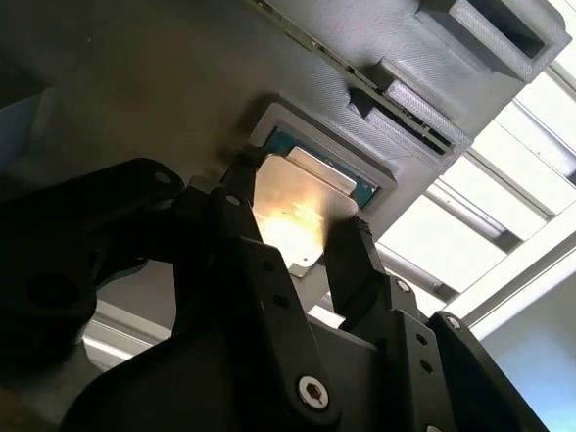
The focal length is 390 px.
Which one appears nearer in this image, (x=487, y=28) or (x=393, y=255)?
(x=487, y=28)

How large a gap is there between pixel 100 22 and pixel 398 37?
3.93 inches

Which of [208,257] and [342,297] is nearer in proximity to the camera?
[208,257]

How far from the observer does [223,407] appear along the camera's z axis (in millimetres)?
63

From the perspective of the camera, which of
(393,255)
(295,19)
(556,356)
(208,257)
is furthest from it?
(556,356)

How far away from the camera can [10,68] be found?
134 mm

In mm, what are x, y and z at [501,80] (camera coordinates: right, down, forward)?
(75, -48, 138)

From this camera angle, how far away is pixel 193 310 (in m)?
0.09

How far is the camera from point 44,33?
129 millimetres

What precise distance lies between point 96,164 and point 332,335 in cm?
11.9

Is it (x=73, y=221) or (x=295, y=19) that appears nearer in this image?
(x=73, y=221)

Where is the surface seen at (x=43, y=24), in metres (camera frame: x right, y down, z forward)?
(-0.082, -0.064, 0.127)

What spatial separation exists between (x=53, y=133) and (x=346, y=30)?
115 millimetres

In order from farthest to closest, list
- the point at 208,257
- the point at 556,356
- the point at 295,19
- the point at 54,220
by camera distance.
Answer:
the point at 556,356 > the point at 295,19 > the point at 208,257 > the point at 54,220

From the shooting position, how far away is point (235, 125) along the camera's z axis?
5.77 inches

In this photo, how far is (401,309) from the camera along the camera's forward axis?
107mm

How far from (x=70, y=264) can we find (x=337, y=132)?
10.7cm

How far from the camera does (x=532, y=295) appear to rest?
0.20 meters

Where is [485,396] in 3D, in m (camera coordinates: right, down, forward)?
(0.046, 0.042, 0.090)

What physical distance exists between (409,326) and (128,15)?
0.421 ft

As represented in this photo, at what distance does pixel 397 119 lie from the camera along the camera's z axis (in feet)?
0.41

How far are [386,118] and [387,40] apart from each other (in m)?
0.03

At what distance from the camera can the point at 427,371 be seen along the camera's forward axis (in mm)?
82
